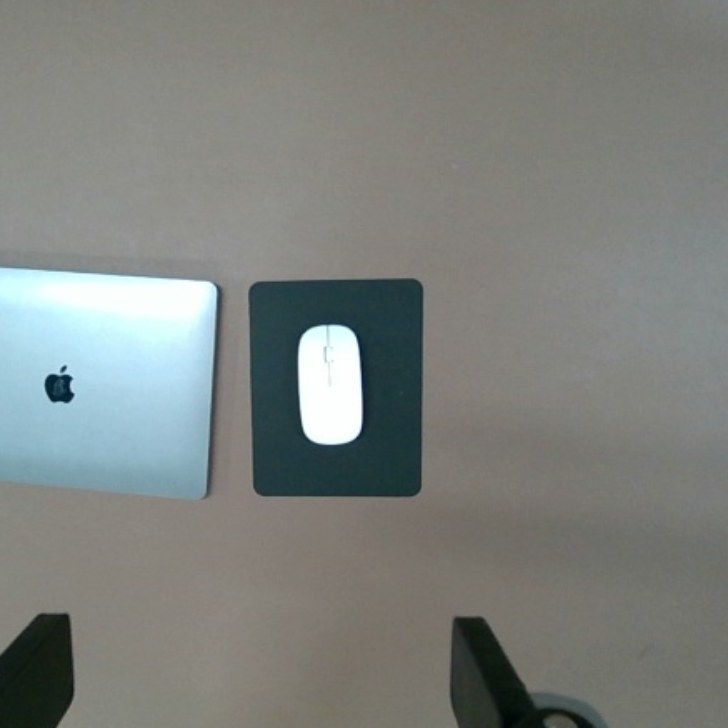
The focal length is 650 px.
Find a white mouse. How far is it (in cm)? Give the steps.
Location: (327, 357)
Edge pixels: (330, 325), (330, 443)
Size in pixels = 443 - 325 = 118 px
True size: about 11.1 cm
Distance from the camera = focal length * true size / size in pixels = 650 * 11.1 / 118 = 61.1 cm
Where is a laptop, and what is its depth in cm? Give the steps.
Location: (57, 378)
Edge pixels: (52, 484), (66, 272)
Size in pixels = sqrt((66 - 52)^2 + (484 - 272)^2) = 212 px
True size: about 21.0 cm
Distance from the camera = focal length * true size / size in pixels = 650 * 21.0 / 212 = 64.4 cm
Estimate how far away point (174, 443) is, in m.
0.630
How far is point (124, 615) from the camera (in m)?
0.666
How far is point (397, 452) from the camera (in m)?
0.625
